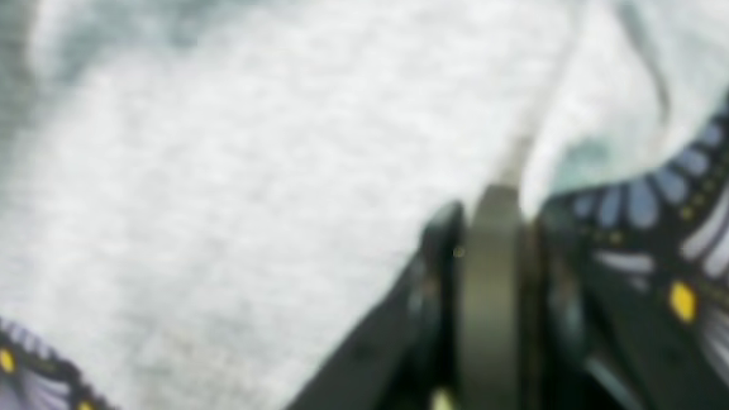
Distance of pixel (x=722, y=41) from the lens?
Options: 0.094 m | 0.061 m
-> 0.094 m
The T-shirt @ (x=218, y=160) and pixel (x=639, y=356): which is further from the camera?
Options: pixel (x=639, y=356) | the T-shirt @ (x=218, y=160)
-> the T-shirt @ (x=218, y=160)
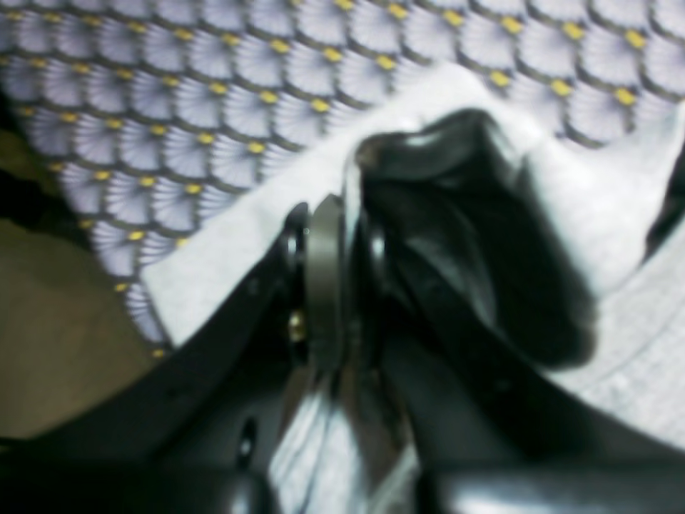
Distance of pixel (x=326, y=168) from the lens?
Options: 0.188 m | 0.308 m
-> 0.188 m
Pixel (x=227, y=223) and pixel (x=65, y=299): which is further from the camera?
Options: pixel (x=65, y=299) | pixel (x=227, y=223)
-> pixel (x=65, y=299)
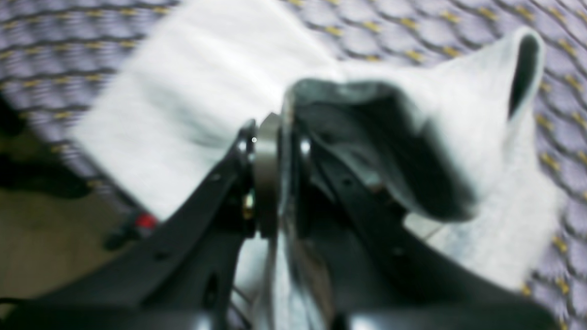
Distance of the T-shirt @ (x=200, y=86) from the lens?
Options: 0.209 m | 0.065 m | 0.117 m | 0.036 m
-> 0.209 m
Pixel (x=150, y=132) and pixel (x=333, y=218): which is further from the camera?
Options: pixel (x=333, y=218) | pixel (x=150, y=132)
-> pixel (x=150, y=132)
